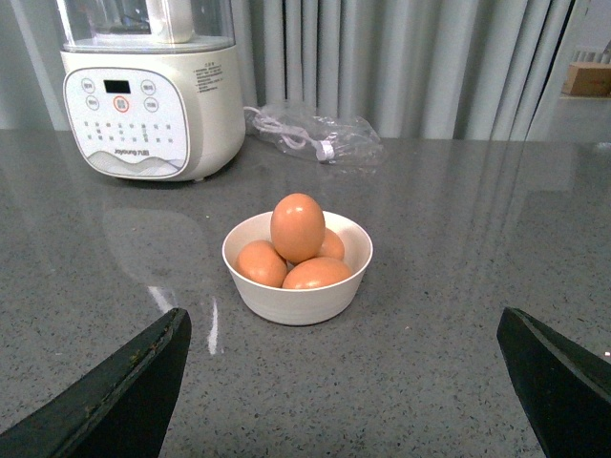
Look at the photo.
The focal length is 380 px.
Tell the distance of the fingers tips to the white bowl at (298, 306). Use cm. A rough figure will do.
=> 17 centimetres.
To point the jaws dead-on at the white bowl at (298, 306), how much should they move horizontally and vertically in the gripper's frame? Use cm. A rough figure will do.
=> Left by 1 centimetre and down by 11 centimetres.
